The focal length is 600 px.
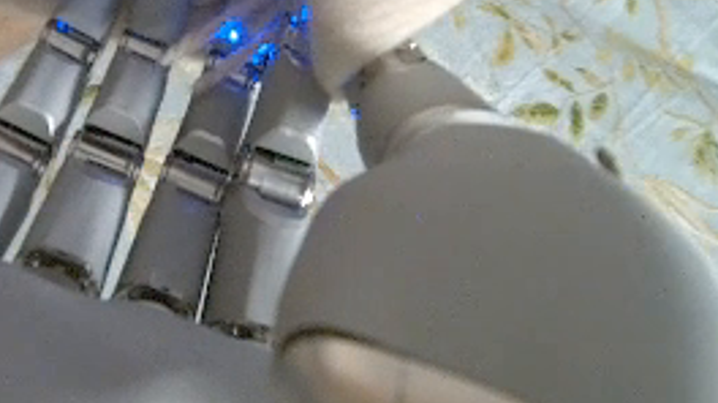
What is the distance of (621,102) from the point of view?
0.639 metres

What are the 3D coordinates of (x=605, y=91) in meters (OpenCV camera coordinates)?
(0.214, -0.097, 0.635)

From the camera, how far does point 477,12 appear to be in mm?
603

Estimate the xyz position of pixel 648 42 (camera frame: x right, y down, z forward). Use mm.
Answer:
(278, -153, 705)

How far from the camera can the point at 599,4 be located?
0.701 m

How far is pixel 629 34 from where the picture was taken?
700mm

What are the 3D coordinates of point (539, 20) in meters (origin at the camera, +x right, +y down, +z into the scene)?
(0.163, -0.163, 0.640)

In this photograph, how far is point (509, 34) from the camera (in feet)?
2.001

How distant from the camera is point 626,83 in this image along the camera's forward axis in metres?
0.655

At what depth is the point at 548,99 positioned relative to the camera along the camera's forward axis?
59.4 cm

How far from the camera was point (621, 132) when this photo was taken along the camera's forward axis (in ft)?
2.041

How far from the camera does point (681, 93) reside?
0.685m
